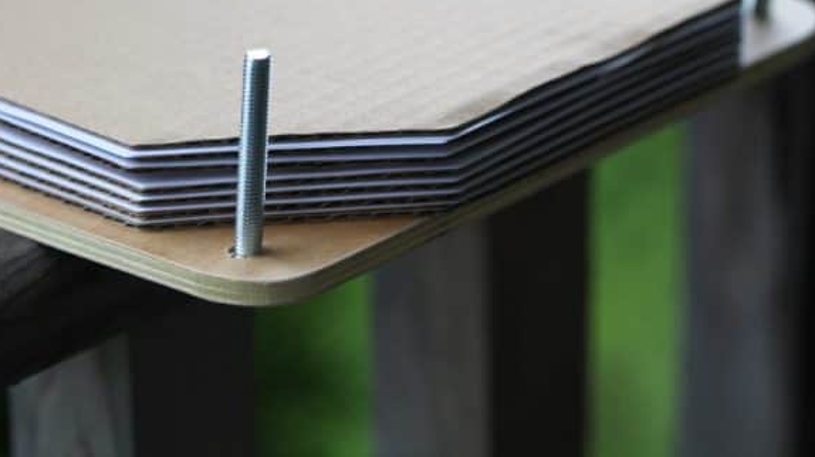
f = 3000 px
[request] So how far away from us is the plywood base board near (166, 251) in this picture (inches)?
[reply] 29 in.
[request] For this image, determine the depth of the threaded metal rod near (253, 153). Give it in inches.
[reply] 29 in.
